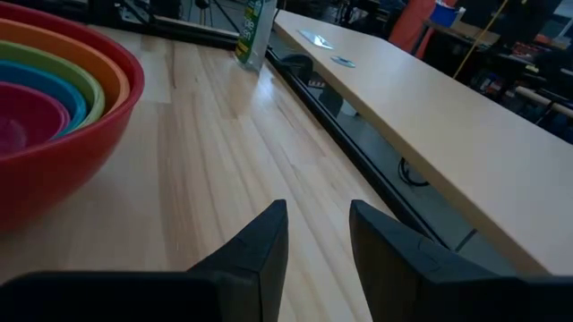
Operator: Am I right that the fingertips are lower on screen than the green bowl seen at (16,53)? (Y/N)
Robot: Y.
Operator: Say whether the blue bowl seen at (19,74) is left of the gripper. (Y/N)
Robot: Y
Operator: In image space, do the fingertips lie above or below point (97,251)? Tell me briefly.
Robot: The fingertips appear above point (97,251) in the photo.
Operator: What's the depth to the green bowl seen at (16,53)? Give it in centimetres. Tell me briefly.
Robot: Roughly 25.0 centimetres from the viewpoint.
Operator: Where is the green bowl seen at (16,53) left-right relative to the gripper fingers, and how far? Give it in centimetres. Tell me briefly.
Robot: 24.6 centimetres to the left, roughly.
